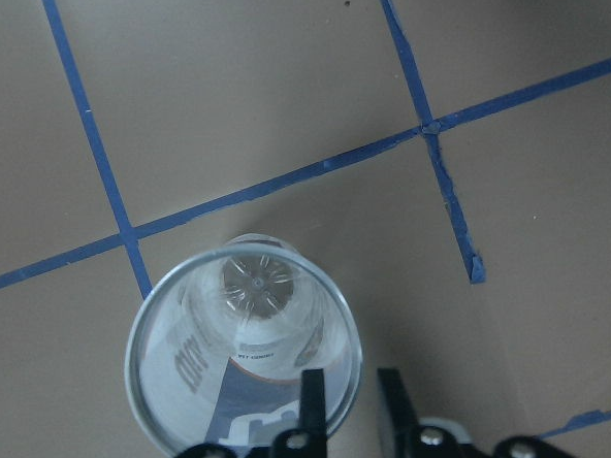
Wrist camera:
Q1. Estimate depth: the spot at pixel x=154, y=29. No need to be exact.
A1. about 37 cm

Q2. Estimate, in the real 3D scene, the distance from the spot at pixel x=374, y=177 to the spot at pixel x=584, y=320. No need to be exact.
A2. about 18 cm

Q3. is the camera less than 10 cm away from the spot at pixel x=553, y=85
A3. nope

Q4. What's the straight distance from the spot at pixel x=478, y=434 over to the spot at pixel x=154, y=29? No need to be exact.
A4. about 39 cm

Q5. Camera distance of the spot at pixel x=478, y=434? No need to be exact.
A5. about 35 cm

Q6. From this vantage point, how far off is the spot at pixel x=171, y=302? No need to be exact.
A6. about 24 cm

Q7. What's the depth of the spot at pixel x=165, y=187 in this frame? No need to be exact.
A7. about 37 cm

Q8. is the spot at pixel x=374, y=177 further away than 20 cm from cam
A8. yep

